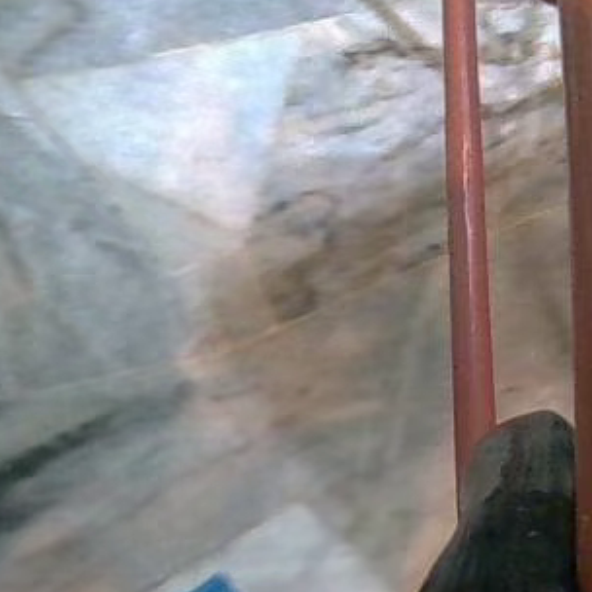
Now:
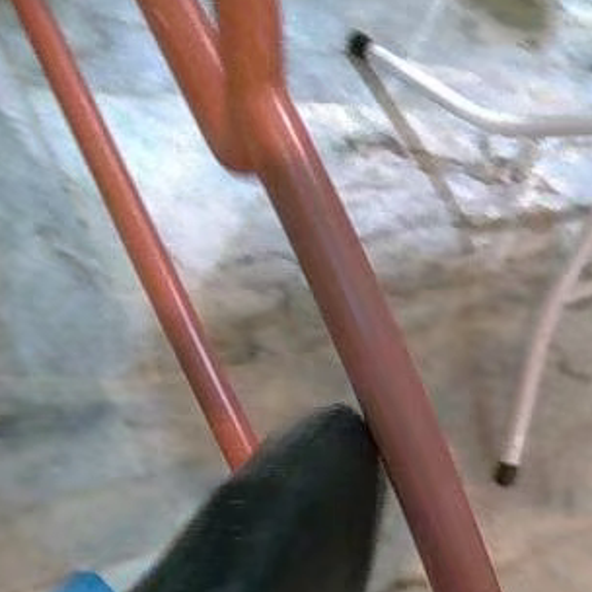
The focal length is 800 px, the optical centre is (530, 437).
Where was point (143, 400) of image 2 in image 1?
[221, 371]
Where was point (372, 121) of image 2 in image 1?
[366, 27]
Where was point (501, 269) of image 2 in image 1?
[535, 153]
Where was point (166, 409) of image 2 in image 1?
[245, 376]
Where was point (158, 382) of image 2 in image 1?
[231, 350]
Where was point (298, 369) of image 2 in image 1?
[360, 305]
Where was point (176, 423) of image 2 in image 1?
[258, 387]
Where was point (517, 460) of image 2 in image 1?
out of view
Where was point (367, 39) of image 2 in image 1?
out of view
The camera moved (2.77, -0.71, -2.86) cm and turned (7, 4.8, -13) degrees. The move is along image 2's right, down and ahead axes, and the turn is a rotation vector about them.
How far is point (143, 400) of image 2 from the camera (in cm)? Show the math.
In image 1: (221, 371)
Lens distortion: small
Corrected for the turn = (221, 371) rotated by (-7, -4.8, 13) degrees = (157, 390)
Parallax in x = 157 - 143 = 14 px
Pixels from centre = 157 - 530 = -373 px
Depth = (focal length * move right - pixels from centre * move ahead) / parallax = (800 * 2.77 - (-373) * (-2.86)) / 14 = (2216 - 1066.78) / 14 = 1149.22 / 14 = 82.1 cm
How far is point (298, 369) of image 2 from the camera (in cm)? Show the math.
In image 1: (360, 305)
Lens distortion: small
Corrected for the turn = (360, 305) rotated by (-7, -4.8, 13) degrees = (316, 359)
Parallax in x = 316 - 298 = 18 px
Pixels from centre = 316 - 530 = -214 px
Depth = (focal length * move right - pixels from centre * move ahead) / parallax = (800 * 2.77 - (-214) * (-2.86)) / 18 = (2216 - 612.04) / 18 = 1603.96 / 18 = 89.1 cm
